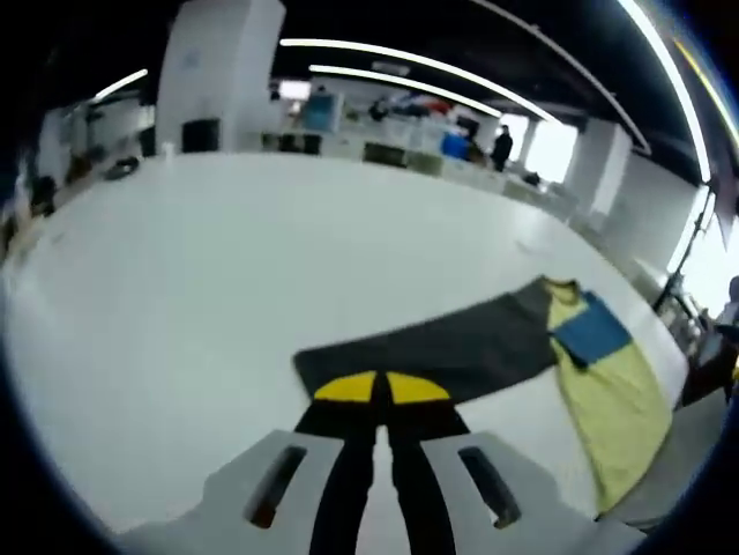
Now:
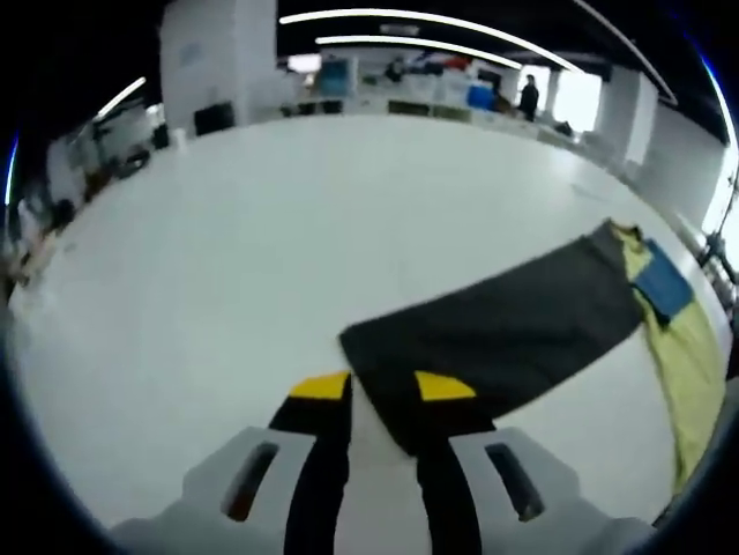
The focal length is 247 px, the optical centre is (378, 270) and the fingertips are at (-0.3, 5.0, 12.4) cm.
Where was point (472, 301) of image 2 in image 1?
[396, 341]
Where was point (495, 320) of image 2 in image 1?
[411, 356]
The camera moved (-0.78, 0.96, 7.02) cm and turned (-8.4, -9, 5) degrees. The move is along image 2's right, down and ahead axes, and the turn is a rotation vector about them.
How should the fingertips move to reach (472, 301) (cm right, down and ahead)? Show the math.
Match in image 1: (396, 341)
Lens distortion: too large to triangulate
Depth by eye ≈ 16.8 cm
Right of the camera ≈ 6.8 cm
Down from the camera ≈ 2.2 cm
Offset = (right, down, depth) - fingertips = (6.8, 2.2, 16.8) - (-0.3, 5.0, 12.4) = (7.1, -2.8, 4.4) cm
Between the fingers? no
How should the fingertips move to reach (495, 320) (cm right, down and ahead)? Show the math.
Match in image 1: (411, 356)
Lens distortion: too large to triangulate
Depth by eye ≈ 15.4 cm
Right of the camera ≈ 8.1 cm
Down from the camera ≈ 3.5 cm
Offset = (right, down, depth) - fingertips = (8.1, 3.5, 15.4) - (-0.3, 5.0, 12.4) = (8.4, -1.5, 3.0) cm
Between the fingers? no
